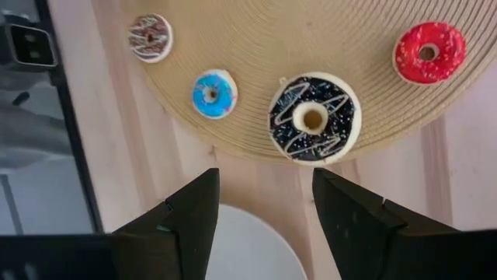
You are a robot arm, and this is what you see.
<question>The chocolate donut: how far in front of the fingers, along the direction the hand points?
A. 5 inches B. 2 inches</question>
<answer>A. 5 inches</answer>
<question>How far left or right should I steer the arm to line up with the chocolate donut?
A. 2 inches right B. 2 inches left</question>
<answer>A. 2 inches right</answer>
